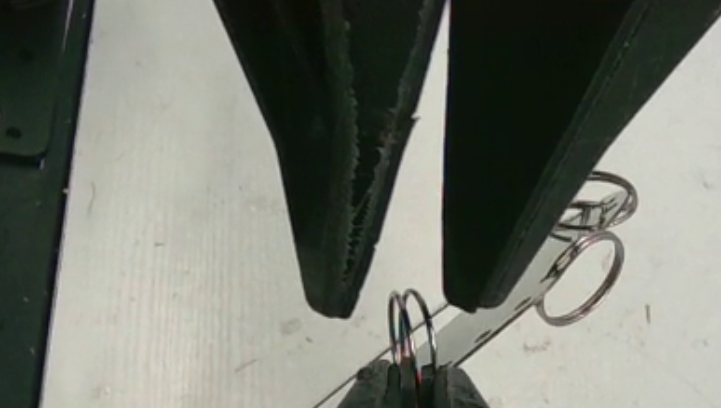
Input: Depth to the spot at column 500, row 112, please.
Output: ~11.8 cm
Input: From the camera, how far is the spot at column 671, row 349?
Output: ~49.7 cm
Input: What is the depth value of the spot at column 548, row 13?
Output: ~10.6 cm
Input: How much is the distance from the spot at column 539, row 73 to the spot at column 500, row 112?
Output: ~1.0 cm
